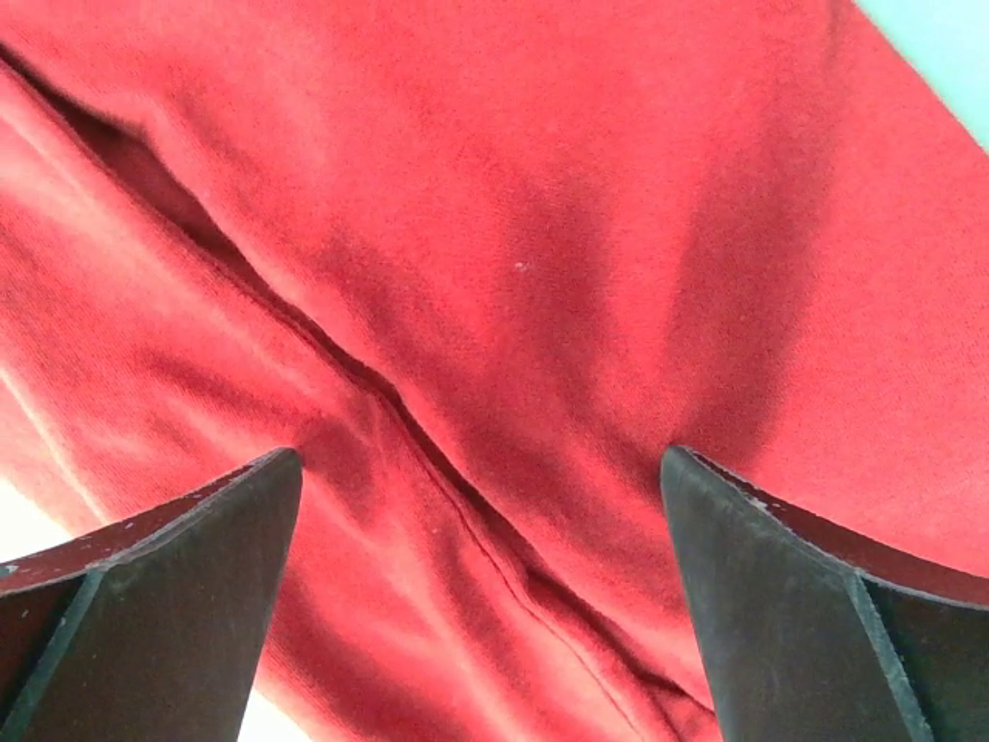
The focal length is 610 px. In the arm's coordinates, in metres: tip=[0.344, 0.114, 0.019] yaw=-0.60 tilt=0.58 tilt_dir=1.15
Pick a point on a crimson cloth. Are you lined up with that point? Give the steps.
Crimson cloth: pixel (475, 254)
Where the gripper would land: (479, 458)
Error right in the image ~ -0.001 m
Error up in the image ~ 0.050 m
Image right, in the arm's axes = (cos(yaw), sin(yaw)) = (cos(-0.60), sin(-0.60)) = (0.825, -0.565)
Image up, in the arm's axes = (-sin(yaw), cos(yaw)) = (0.565, 0.825)
Move = error right * image right + error up * image up = -0.001 * (0.825, -0.565) + 0.050 * (0.565, 0.825) = (0.027, 0.042) m
New position = tip + move = (0.344, 0.114) + (0.027, 0.042) = (0.371, 0.156) m
Distance to move = sqrt(0.027**2 + 0.042**2) = 0.050 m
Lined up (within 0.02 m)? 0.050 >= 0.02, so no
